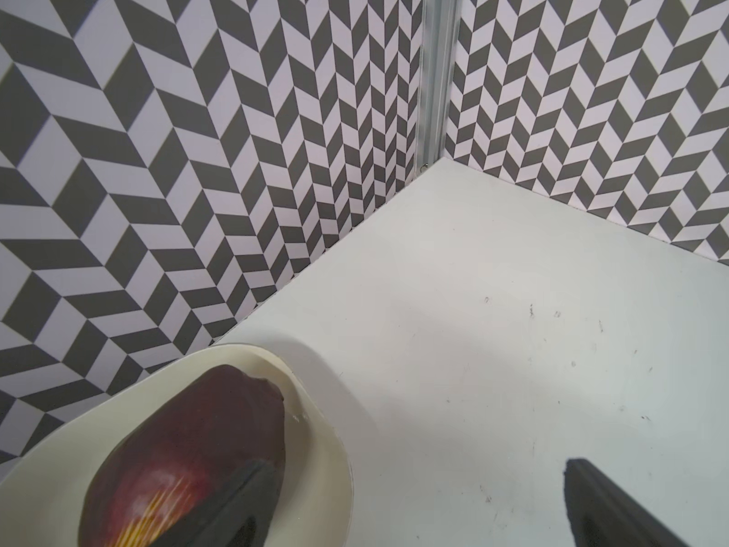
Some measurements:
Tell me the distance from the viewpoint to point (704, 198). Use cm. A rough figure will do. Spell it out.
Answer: thirty-one centimetres
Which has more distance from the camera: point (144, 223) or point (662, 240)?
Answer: point (662, 240)
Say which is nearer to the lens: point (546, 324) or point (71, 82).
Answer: point (71, 82)
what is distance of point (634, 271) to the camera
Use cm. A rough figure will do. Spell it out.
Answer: thirty-three centimetres
